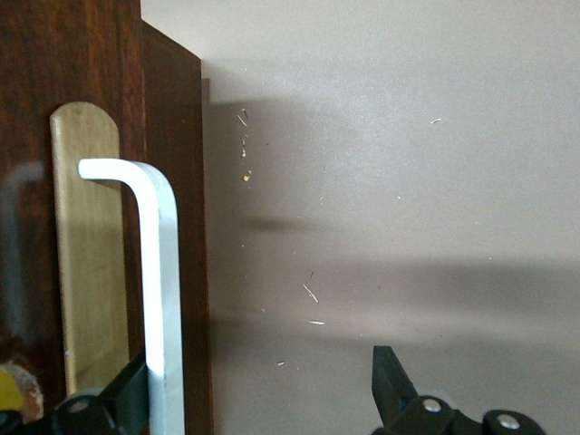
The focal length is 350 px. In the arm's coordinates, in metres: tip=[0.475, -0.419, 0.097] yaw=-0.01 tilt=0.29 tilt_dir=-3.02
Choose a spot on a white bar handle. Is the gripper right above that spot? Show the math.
White bar handle: pixel (166, 272)
Where the gripper would land: (319, 286)
Error right in the picture ≈ -0.020 m
Error up in the picture ≈ 0.050 m
Picture right, in the arm's axes = (cos(yaw), sin(yaw)) = (cos(-0.01), sin(-0.01)) = (1.000, -0.010)
Picture up, in the arm's axes = (-sin(yaw), cos(yaw)) = (0.010, 1.000)
Move = error right × picture right + error up × picture up = -0.020 × (1.000, -0.010) + 0.050 × (0.010, 1.000) = (-0.019, 0.050) m
Goal = tip + move = (0.475, -0.419) + (-0.019, 0.050) = (0.456, -0.369) m
Distance to move = √((-0.019)² + 0.050²) = 0.053 m
Lined up (within 0.02 m)? 0.053 ≥ 0.02, so no
